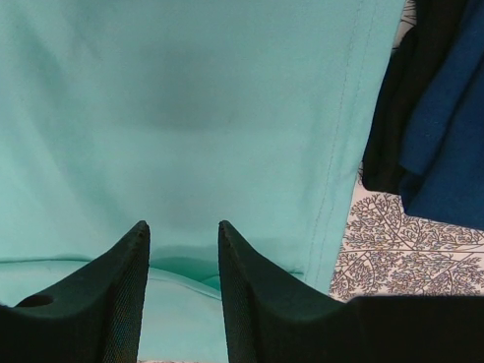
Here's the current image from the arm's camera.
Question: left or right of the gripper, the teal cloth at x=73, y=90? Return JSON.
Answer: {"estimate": "left"}

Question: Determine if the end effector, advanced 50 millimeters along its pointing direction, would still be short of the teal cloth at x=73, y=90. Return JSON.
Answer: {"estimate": true}

